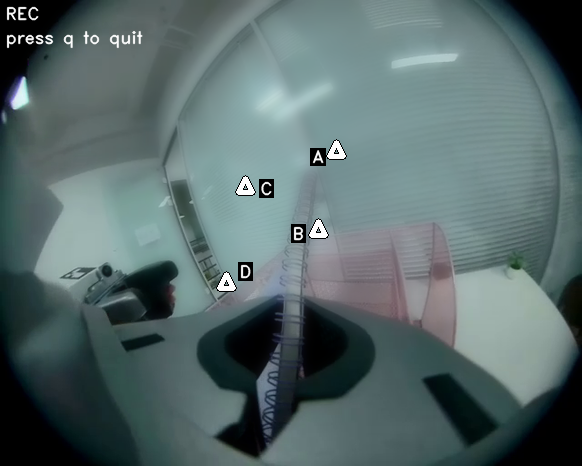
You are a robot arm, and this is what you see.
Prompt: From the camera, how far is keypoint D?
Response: 1232 millimetres

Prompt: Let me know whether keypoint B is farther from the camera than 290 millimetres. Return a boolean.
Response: True

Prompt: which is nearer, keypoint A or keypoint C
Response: Keypoint A

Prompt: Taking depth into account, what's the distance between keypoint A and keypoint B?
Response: 315 millimetres

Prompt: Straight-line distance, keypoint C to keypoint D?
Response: 987 millimetres

